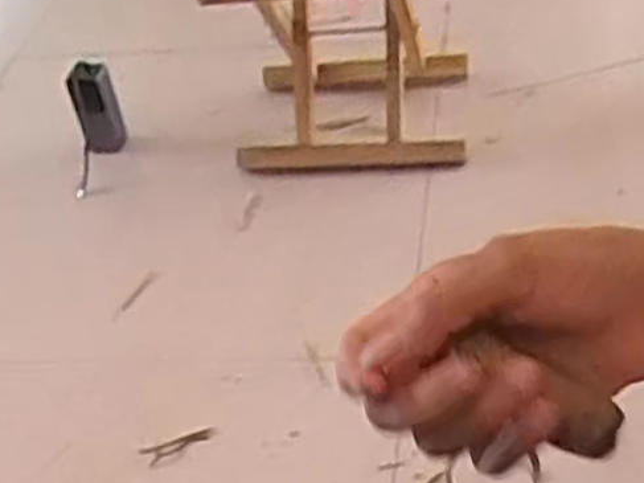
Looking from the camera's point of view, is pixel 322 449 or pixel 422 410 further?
pixel 322 449

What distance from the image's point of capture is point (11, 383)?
3.782ft

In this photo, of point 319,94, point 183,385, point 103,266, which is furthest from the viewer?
point 319,94

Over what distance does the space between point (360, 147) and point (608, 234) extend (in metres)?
1.161

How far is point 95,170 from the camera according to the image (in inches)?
60.76

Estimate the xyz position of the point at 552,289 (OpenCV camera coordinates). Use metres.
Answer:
(0.076, 0.016, 0.321)

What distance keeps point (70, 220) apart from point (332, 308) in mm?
387

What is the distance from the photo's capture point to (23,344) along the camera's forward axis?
1.258 m

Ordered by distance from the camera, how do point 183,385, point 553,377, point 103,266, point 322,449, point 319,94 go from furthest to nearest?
point 319,94, point 103,266, point 183,385, point 322,449, point 553,377

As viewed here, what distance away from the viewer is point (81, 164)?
1540mm

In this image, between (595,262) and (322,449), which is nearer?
(595,262)

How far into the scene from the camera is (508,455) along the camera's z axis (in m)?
0.318

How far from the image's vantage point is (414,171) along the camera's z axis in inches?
55.62

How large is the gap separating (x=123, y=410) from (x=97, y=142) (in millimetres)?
604

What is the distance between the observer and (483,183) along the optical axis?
1.456 metres

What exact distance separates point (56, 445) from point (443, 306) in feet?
2.673

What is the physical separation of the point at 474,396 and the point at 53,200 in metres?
1.223

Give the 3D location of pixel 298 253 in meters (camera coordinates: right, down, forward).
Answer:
(-0.033, 0.018, 1.396)

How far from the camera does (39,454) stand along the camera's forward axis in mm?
1057

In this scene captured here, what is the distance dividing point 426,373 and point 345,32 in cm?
134.7

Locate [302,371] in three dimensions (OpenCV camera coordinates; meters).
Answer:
(-0.022, 0.147, 1.107)

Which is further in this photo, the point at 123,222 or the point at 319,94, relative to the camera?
the point at 319,94

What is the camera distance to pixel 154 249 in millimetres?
1359
